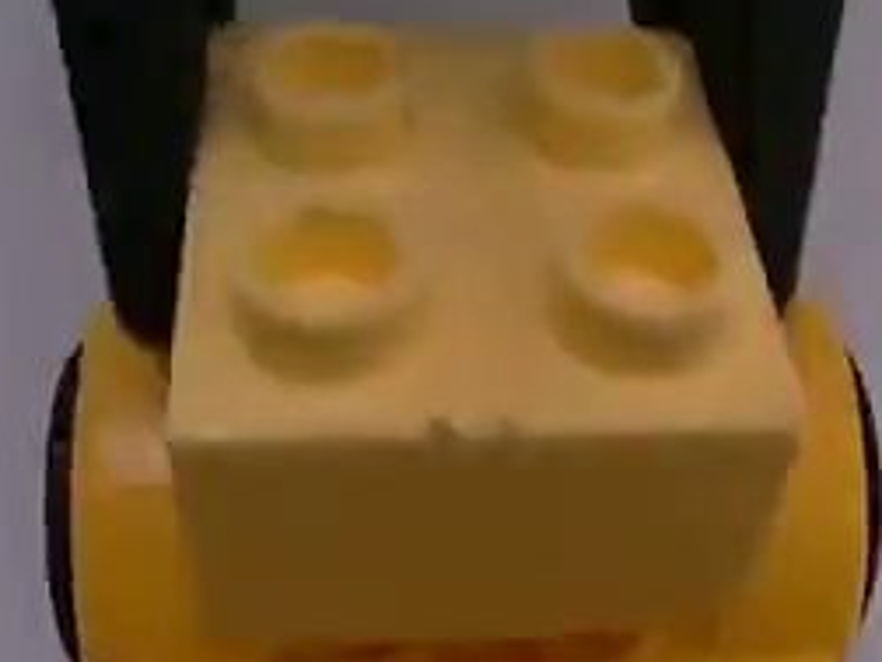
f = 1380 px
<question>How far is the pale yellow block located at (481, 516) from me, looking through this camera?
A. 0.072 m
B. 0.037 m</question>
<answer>A</answer>
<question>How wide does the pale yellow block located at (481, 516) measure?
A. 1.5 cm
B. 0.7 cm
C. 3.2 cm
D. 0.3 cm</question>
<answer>C</answer>
